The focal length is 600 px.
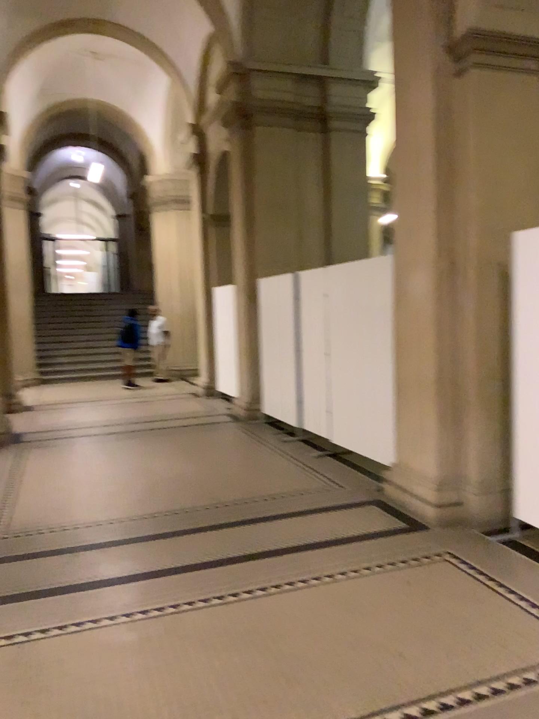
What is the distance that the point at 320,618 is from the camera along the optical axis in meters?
2.91

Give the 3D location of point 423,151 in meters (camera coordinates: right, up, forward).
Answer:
(1.05, 1.41, 4.11)

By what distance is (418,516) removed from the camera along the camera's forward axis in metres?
4.17

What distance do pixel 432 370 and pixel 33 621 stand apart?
2.90 metres

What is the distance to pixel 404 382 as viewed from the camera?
443cm

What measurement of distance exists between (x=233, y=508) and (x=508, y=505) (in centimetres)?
197

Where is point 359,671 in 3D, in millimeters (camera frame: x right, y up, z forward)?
(367, -1299, 2471)

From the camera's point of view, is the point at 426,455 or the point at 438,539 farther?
the point at 426,455

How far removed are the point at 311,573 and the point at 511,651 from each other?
1.16 metres

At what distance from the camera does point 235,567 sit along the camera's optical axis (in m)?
3.53

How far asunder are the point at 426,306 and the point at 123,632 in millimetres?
2809

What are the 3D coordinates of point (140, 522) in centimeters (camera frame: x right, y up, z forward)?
(-94, -119, 432)

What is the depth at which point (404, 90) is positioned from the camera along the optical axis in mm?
4102

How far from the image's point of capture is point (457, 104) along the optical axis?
3.90 metres

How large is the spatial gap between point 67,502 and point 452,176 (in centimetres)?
380

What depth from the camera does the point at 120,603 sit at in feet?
10.2

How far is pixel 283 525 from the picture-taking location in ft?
13.8

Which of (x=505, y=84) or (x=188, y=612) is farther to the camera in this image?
(x=505, y=84)

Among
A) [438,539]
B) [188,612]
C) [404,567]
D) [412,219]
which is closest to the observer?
[188,612]

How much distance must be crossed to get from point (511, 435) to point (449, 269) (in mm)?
1194

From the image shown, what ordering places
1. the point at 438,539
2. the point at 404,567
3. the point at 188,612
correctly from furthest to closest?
the point at 438,539
the point at 404,567
the point at 188,612

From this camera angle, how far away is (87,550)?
152 inches
